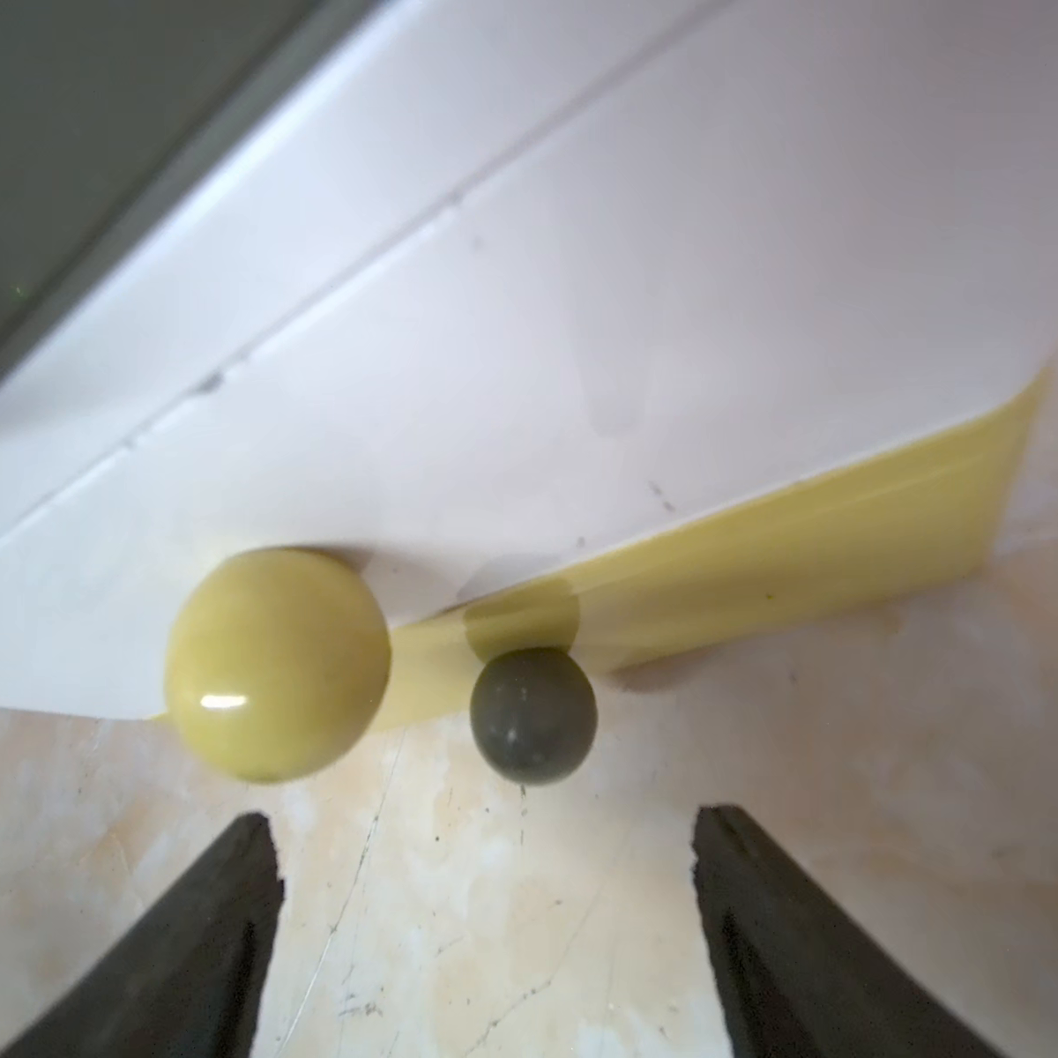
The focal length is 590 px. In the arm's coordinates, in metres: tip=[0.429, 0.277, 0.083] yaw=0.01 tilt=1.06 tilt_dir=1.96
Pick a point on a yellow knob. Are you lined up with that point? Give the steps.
Yellow knob: at (278, 663)
Where the gripper would land, going straight down: (640, 858)
Error right in the picture ≈ -0.002 m
Error up in the picture ≈ 0.020 m
Picture right, in the arm's axes = (cos(yaw), sin(yaw)) = (cos(0.01), sin(0.01)) = (1.000, 0.010)
Picture up, in the arm's axes = (-sin(yaw), cos(yaw)) = (-0.010, 1.000)
Move = error right * picture right + error up * picture up = -0.002 * (1.000, 0.010) + 0.020 * (-0.010, 1.000) = (-0.002, 0.020) m
Target = tip + move = (0.429, 0.277) + (-0.002, 0.020) = (0.427, 0.297) m
Distance to move = sqrt((-0.002)^2 + 0.020^2) = 0.02010 m
Lined up (within 0.02 m)? 0.02010 >= 0.02, so no
